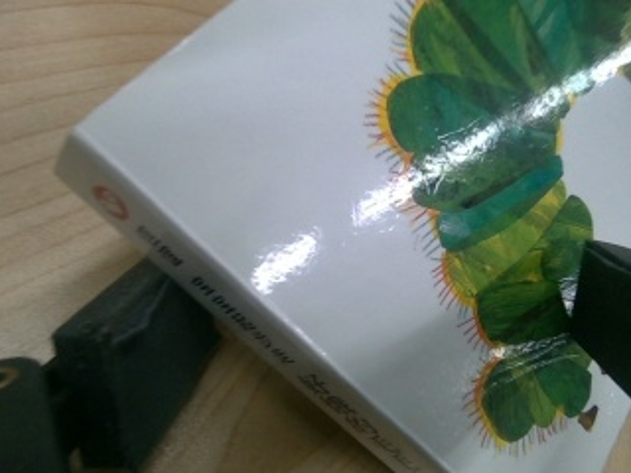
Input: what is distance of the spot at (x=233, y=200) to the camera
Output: 6.8 cm
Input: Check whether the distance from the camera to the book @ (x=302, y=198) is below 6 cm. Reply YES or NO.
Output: NO
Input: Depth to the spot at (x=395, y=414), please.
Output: 7.4 cm
